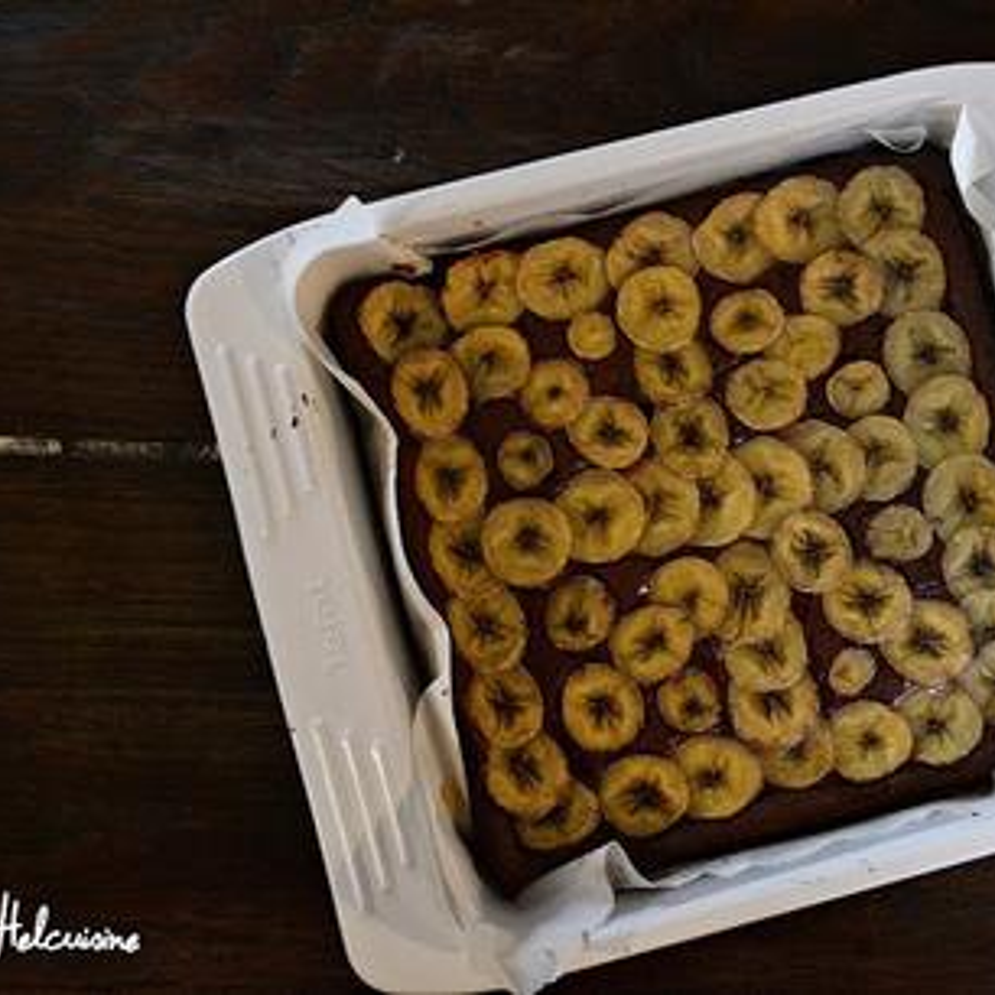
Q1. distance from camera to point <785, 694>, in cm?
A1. 93.3 centimetres.

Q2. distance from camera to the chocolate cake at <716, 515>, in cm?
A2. 93.7 centimetres.

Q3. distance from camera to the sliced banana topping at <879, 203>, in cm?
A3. 94.3 centimetres.

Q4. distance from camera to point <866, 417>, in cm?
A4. 94.3 centimetres.

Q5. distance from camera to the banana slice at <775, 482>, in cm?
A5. 93.9 centimetres.

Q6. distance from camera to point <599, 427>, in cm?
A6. 93.6 centimetres.

